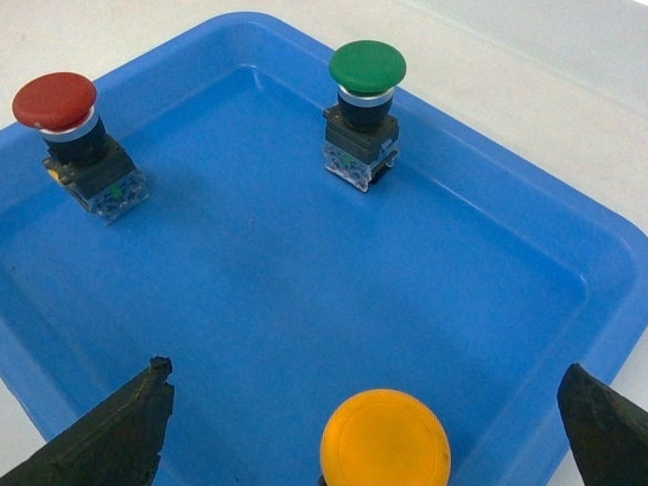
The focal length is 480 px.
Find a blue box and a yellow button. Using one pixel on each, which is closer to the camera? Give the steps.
Blue box: at (599, 234), depth ~ 23.6 cm
Yellow button: at (385, 458), depth ~ 13.6 cm
Depths: 13.6 < 23.6
Closer to the camera: yellow button
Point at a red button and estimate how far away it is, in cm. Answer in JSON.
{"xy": [55, 102], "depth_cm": 21.8}
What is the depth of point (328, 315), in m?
0.24
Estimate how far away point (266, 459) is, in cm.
20.3
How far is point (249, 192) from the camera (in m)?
0.28
